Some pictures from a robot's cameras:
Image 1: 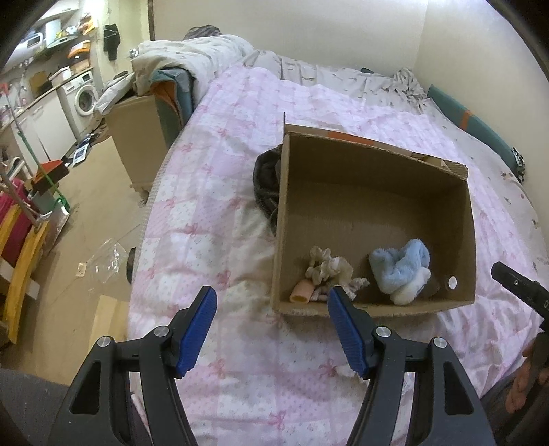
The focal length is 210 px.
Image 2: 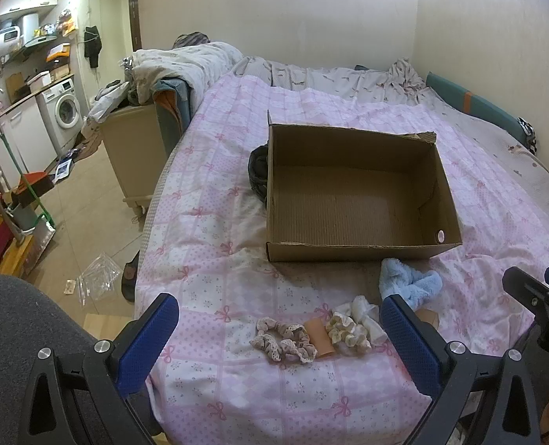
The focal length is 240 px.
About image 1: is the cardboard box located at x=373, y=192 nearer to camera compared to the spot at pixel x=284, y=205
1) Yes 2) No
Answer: 2) No
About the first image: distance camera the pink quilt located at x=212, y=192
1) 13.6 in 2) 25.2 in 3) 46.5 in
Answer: 1) 13.6 in
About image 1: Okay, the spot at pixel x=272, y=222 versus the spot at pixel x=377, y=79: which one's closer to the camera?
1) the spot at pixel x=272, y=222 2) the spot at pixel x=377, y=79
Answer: 1) the spot at pixel x=272, y=222
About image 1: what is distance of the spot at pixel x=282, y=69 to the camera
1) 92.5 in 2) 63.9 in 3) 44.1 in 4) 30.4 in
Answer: 4) 30.4 in
